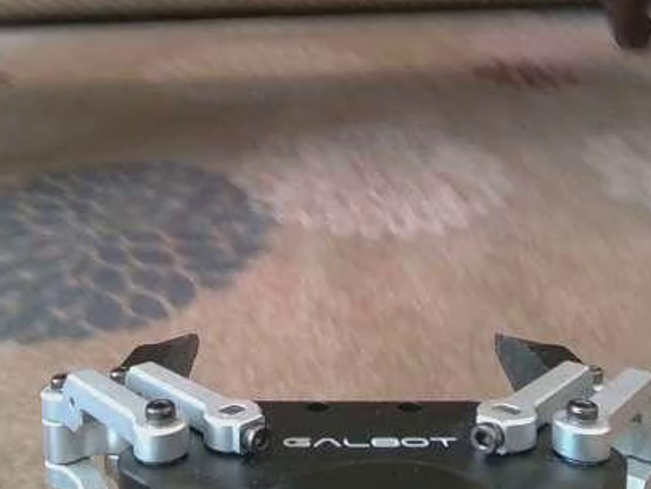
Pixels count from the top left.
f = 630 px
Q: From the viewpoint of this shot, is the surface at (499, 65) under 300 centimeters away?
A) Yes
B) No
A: A)
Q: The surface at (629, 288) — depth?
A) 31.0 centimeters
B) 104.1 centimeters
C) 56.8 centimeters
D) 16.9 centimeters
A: C)
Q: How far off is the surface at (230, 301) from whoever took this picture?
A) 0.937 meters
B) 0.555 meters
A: B)
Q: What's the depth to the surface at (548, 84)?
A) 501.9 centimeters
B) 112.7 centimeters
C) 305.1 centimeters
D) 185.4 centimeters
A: B)
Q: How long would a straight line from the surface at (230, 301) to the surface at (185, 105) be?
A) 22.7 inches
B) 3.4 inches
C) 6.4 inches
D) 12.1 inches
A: A)
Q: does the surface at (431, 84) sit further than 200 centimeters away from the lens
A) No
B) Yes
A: A)
